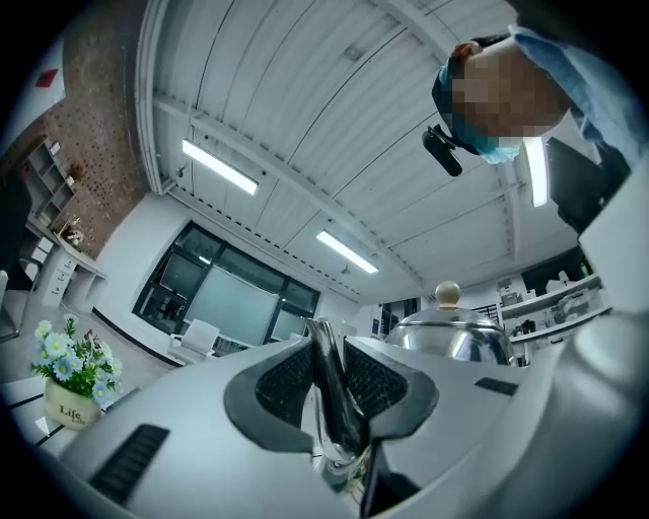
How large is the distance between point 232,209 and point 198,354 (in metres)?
2.537

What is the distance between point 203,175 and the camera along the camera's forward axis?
79.02 inches

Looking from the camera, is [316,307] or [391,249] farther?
[316,307]

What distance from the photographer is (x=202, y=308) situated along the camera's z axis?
2414 mm

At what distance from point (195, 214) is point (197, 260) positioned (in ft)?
3.161

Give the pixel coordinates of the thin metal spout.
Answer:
[328, 364]

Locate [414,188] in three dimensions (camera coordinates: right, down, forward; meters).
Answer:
(1.021, -0.879, 1.554)

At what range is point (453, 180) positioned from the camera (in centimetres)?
130.4

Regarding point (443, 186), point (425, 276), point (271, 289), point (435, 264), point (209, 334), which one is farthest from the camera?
point (271, 289)

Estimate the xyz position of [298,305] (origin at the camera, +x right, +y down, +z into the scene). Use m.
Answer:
(-0.722, 1.085, 3.719)

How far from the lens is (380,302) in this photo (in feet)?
12.767

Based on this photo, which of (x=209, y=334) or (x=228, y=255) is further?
(x=228, y=255)

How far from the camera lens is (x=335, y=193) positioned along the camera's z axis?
1904mm

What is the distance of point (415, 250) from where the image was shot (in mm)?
2400

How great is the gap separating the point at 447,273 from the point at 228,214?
4644mm

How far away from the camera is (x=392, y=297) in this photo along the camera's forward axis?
362.3 centimetres

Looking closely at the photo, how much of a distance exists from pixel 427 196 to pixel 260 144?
83.91 inches

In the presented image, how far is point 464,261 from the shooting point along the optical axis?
222.1cm
